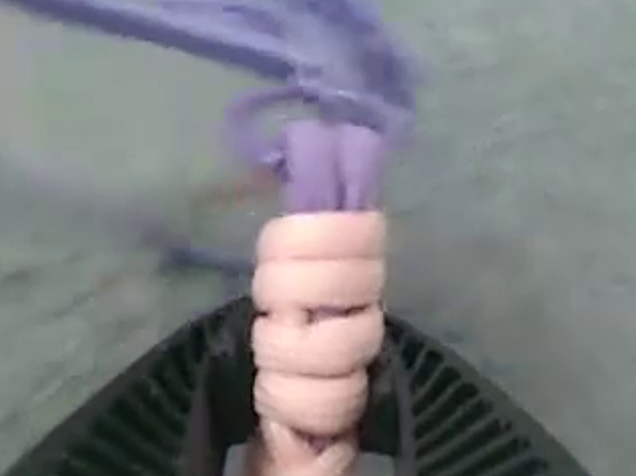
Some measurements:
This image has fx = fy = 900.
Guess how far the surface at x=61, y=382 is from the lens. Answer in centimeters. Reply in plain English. The surface at x=61, y=382 sits 29.5 centimeters from the camera.
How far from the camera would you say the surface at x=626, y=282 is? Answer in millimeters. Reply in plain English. Looking through the camera, the surface at x=626, y=282 is about 332 millimeters away.
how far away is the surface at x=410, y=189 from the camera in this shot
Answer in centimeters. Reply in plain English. The distance between the lens and the surface at x=410, y=189 is 35.2 centimeters.
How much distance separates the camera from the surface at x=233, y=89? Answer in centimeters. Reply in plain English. In camera coordinates, the surface at x=233, y=89 has a depth of 37.8 centimeters.
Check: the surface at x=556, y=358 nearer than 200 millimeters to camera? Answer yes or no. No
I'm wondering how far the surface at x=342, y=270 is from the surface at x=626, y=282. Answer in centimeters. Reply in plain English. The surface at x=626, y=282 and the surface at x=342, y=270 sit about 24.4 centimeters from each other.
